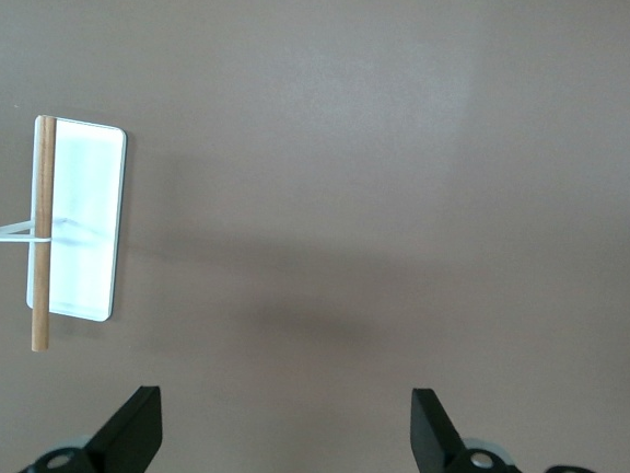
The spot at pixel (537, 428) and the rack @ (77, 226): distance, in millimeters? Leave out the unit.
626
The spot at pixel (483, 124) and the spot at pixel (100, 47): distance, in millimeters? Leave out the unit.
443
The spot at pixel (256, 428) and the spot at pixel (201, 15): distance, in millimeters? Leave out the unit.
506
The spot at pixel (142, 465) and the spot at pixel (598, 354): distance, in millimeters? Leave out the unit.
555
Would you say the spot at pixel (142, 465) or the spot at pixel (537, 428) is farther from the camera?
spot at pixel (537, 428)
